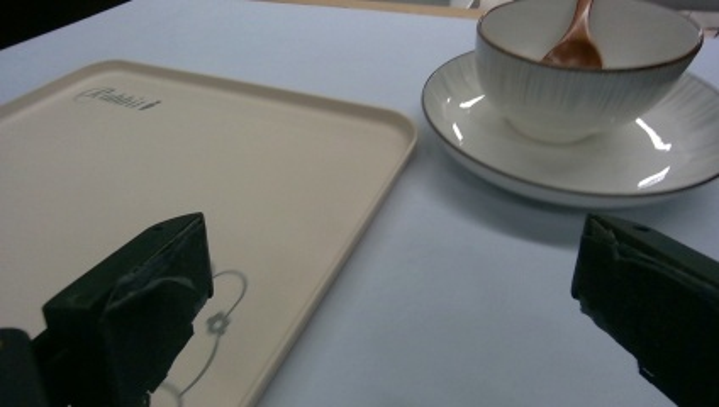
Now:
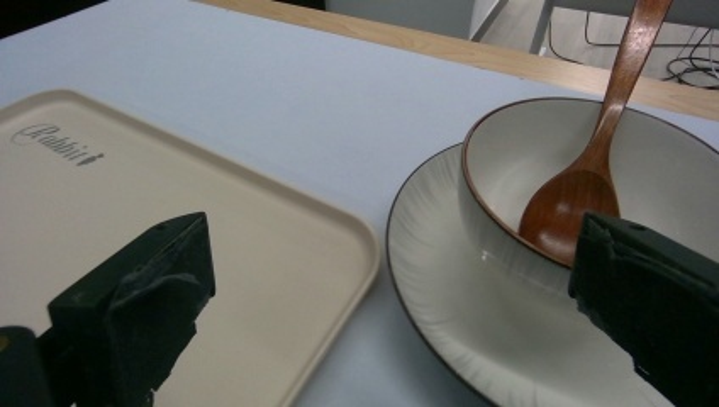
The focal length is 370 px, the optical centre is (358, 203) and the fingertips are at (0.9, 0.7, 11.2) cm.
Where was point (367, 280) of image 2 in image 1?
[407, 151]
